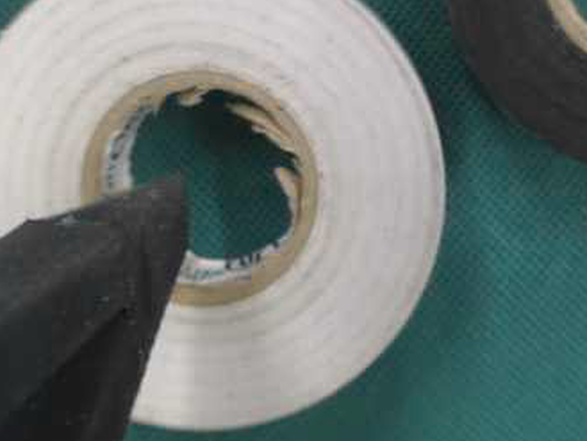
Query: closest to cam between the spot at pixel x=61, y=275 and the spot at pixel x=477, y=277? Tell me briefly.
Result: The closer one is the spot at pixel x=61, y=275.
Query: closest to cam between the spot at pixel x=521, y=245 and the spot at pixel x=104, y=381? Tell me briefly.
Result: The closer one is the spot at pixel x=104, y=381.
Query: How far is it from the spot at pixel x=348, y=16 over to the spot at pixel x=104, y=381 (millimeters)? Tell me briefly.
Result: It comes to 69 mm.
